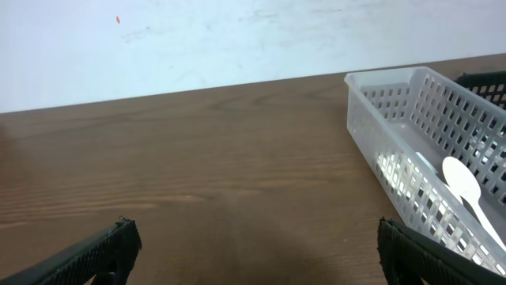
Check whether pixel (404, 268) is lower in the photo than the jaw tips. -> Yes.
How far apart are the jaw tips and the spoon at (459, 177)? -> About 32 centimetres from the spoon at (459, 177).
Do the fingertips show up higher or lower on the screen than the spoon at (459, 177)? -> The fingertips are lower in the camera image.
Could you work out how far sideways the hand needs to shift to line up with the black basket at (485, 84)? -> Roughly 32 centimetres to the right.
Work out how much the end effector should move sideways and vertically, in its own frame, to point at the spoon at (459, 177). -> It's 24 centimetres to the right and 10 centimetres down in the gripper's frame.
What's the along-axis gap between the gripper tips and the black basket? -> Approximately 29 centimetres.
